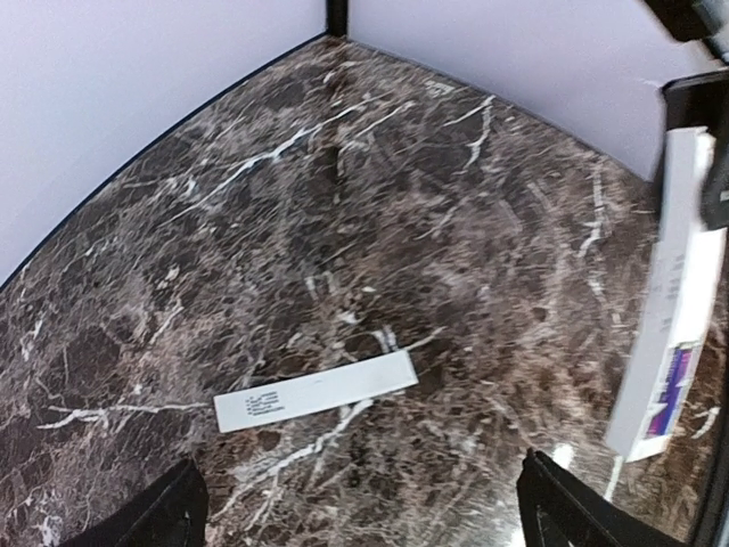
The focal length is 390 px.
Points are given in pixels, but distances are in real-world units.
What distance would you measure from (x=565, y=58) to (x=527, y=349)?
16.50 inches

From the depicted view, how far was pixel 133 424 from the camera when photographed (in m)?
0.259

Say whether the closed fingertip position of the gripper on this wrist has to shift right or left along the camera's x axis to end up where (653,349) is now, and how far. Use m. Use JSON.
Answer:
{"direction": "right", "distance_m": 0.127}

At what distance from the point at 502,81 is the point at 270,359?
52.9 cm

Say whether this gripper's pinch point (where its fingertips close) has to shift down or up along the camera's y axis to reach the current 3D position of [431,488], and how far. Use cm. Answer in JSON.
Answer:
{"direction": "down", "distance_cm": 9.8}

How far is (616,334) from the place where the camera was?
30.9 cm

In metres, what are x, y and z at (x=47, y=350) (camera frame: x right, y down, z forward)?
(-0.288, 0.071, 0.283)

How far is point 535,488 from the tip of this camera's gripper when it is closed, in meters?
0.045

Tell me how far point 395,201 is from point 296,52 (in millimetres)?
336

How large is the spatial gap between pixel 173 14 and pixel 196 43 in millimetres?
58

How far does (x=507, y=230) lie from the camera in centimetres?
36.5

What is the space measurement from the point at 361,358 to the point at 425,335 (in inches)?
2.15

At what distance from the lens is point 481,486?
9.71 inches

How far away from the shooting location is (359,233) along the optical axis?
1.172 feet

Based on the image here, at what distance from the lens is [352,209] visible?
0.371m

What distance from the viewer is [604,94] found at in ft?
1.427

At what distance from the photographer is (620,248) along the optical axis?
0.360 m

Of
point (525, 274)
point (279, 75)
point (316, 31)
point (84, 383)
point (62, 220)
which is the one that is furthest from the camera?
point (316, 31)

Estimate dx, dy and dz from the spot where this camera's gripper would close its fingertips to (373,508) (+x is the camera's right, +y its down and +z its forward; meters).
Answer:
(0.010, 0.109, 0.147)

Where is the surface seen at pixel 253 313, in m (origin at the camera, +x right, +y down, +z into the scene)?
(-0.083, 0.032, 0.313)

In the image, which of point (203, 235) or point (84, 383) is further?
point (203, 235)

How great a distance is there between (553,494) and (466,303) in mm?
257

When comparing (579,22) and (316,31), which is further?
(316,31)

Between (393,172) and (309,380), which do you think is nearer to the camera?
(309,380)

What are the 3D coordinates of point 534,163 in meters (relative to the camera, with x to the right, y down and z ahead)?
(0.214, -0.132, 0.419)

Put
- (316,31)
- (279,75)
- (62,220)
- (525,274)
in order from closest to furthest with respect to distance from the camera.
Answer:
(525,274), (62,220), (279,75), (316,31)

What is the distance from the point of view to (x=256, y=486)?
0.801 ft
